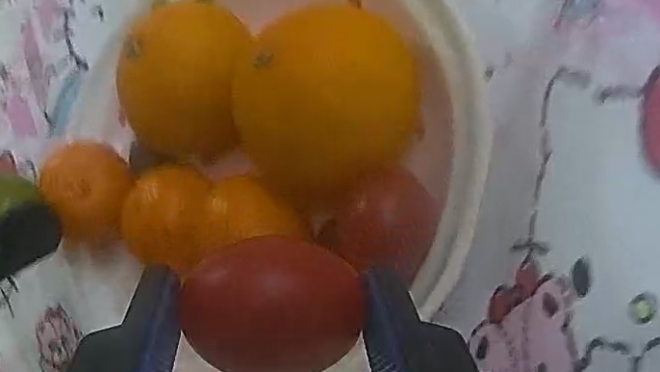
Prompt: If a plate must go to the right of both the small orange near <88, 182> and the oval red tomato near <270, 308> in the image, which one must it go beside, the oval red tomato near <270, 308> or the small orange near <88, 182>?
Response: The oval red tomato

Prompt: Suppose the robot spins its wrist half a turn around the camera's viewing axis. Would the small orange near <88, 182> then appear right or left of the oval red tomato near <270, 308>?
Response: Right

Prompt: If someone wrongly assumed the small orange near <88, 182> and the oval red tomato near <270, 308> were equally far from the camera, would they overestimate or underestimate how big the oval red tomato near <270, 308> is compared with the small orange near <88, 182>?
Response: Overestimate

Prompt: Using the usual image convention with the origin at the top-left corner, which has a smaller row index: the oval red tomato near <270, 308> or the larger-looking orange near <329, 92>?
Response: The larger-looking orange

